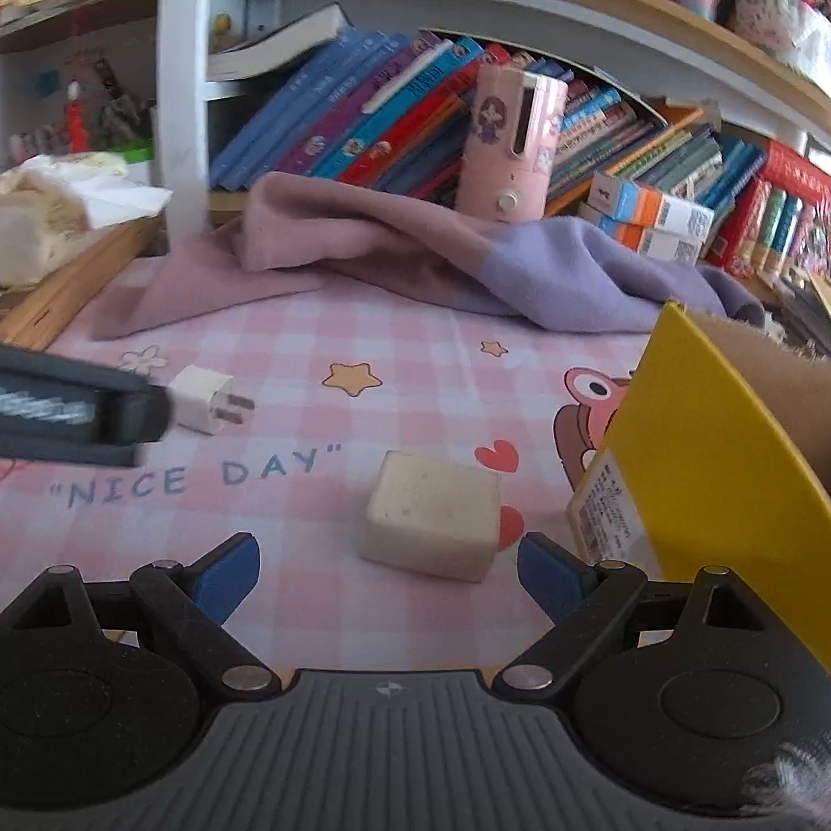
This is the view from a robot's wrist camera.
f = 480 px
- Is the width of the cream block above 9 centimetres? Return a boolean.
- false
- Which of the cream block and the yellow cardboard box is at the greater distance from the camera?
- the cream block
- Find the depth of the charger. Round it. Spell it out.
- twenty-three centimetres
